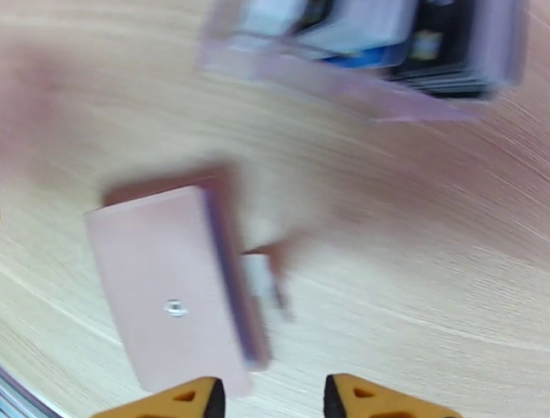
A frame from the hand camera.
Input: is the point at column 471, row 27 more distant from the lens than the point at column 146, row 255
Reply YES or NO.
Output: NO
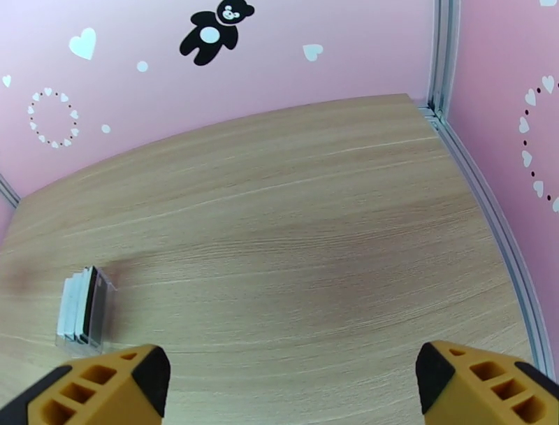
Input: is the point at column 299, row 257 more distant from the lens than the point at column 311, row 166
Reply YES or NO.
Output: NO
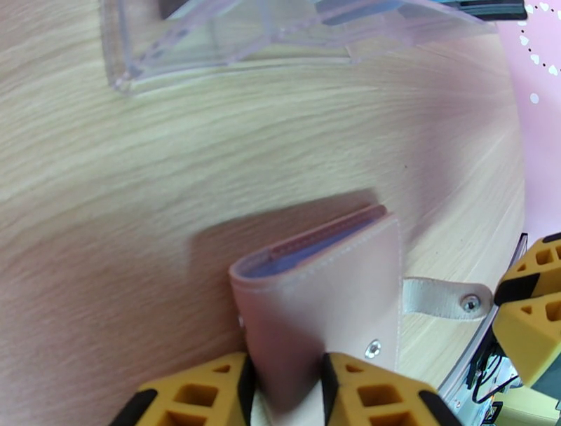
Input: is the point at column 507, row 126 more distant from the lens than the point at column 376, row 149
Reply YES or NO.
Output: YES
